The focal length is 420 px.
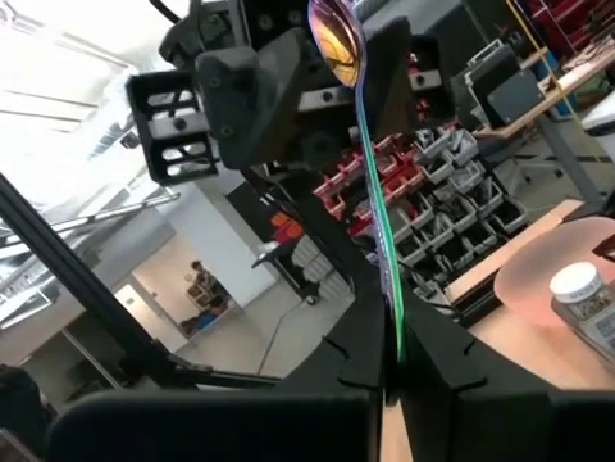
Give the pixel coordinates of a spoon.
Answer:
(373, 193)

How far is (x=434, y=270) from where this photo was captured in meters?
2.257

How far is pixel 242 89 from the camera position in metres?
0.211

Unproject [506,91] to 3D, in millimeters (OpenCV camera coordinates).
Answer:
(1011, -705, 2016)

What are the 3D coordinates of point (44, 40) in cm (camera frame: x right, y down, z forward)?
(-185.1, -134.6, 309.5)

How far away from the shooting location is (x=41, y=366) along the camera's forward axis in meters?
4.555

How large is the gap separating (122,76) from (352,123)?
4304 millimetres

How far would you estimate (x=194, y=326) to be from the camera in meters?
5.048

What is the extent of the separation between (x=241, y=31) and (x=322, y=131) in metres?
0.079

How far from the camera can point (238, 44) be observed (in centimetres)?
25.8

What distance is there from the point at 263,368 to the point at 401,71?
409.0 centimetres

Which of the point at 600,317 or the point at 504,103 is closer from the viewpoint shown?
the point at 600,317

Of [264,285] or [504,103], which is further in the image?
[264,285]

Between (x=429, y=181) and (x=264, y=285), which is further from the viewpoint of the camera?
(x=264, y=285)

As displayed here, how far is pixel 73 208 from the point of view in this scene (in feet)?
15.554

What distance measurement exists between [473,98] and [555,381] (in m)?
2.038

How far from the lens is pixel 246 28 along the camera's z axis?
24.9cm

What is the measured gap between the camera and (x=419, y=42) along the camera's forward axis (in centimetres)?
25.2
